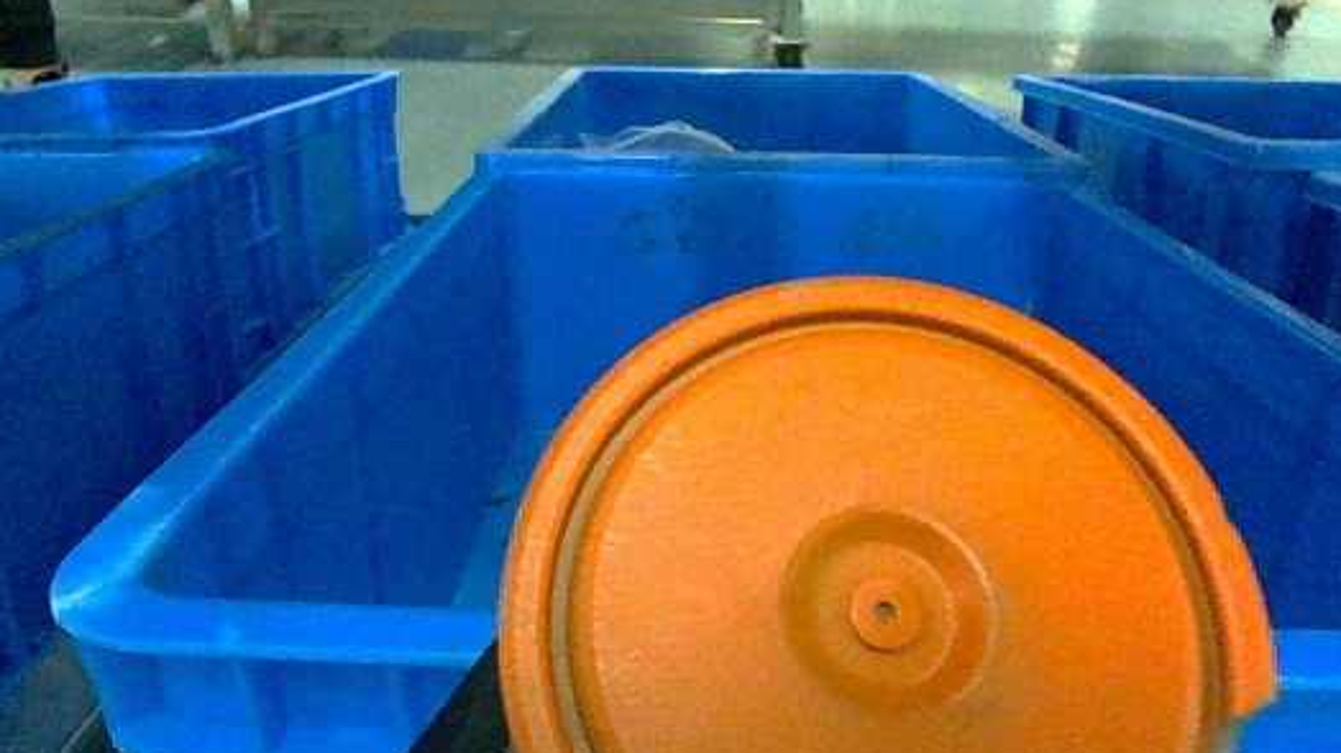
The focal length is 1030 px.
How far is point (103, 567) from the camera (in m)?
0.19
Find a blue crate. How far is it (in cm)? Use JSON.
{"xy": [1209, 160], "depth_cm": 63.1}
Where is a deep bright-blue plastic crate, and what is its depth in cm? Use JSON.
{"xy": [310, 147], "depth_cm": 78.1}
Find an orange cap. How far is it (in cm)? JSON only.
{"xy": [886, 626], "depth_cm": 6.4}
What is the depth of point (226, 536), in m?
0.23
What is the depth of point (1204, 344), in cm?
38.5
